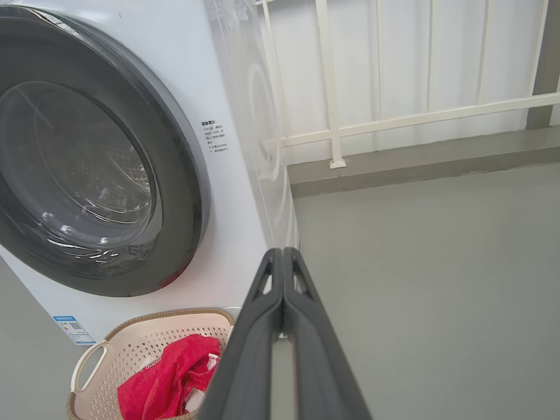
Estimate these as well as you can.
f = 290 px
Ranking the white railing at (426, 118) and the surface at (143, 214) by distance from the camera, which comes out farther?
the white railing at (426, 118)
